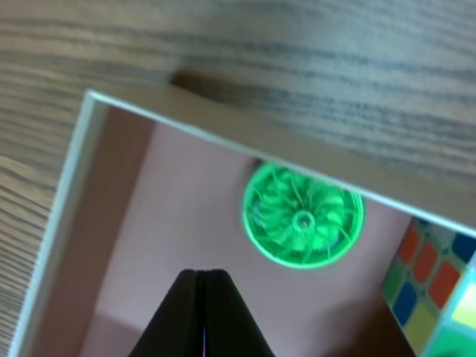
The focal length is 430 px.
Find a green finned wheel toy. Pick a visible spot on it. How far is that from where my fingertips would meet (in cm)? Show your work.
Where the fingertips would meet: pixel (196, 294), depth ≈ 9.5 cm
Green finned wheel toy: pixel (302, 213), depth ≈ 18.3 cm
Ahead = object depth − fingertip depth = 18.3 − 9.5 = 8.8 cm
Right of the fingertips ≈ 4.5 cm
Down from the fingertips ≈ -0.2 cm
Straight-line distance = √(ahead² + right² + down²) = √(8.8² + 4.5² + (-0.2)²) = 9.9 cm
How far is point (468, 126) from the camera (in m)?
0.190
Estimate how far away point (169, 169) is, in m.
0.213
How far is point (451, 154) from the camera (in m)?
0.193
